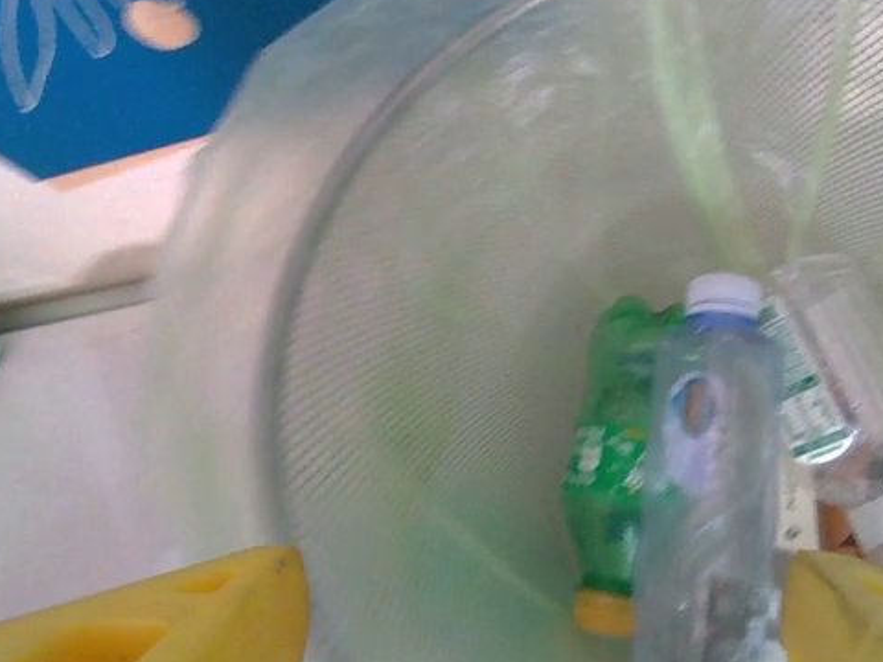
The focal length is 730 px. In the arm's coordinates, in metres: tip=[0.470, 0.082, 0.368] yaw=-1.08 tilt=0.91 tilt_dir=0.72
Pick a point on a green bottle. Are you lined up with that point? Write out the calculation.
Green bottle: at (602, 486)
Going straight down, the gripper lands at: (687, 622)
Gap right in the picture ≈ -0.037 m
Gap up in the picture ≈ 0.058 m
Picture right, in the arm's axes = (cos(yaw), sin(yaw)) = (cos(-1.08), sin(-1.08)) = (0.471, -0.882)
Picture up, in the arm's axes = (-sin(yaw), cos(yaw)) = (0.882, 0.471)
Move = gap right · picture right + gap up · picture up = -0.037 · (0.471, -0.882) + 0.058 · (0.882, 0.471) = (0.034, 0.060) m
New position = tip + move = (0.470, 0.082) + (0.034, 0.060) = (0.504, 0.142) m
Distance to move = √(0.034² + 0.060²) = 0.069 m
Lined up (within 0.02 m)? 0.069 ≥ 0.02, so no
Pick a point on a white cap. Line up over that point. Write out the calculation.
White cap: at (712, 293)
Going straight down, the gripper lands at: (687, 622)
Gap right in the picture ≈ 0.021 m
Gap up in the picture ≈ 0.133 m
Picture right, in the arm's axes = (cos(yaw), sin(yaw)) = (cos(-1.08), sin(-1.08)) = (0.471, -0.882)
Picture up, in the arm's axes = (-sin(yaw), cos(yaw)) = (0.882, 0.471)
Move = gap right · picture right + gap up · picture up = 0.021 · (0.471, -0.882) + 0.133 · (0.882, 0.471) = (0.127, 0.044) m
New position = tip + move = (0.470, 0.082) + (0.127, 0.044) = (0.597, 0.126) m
Distance to move = √(0.127² + 0.044²) = 0.134 m
Lined up to begin with (within 0.02 m)? 0.134 ≥ 0.02, so no
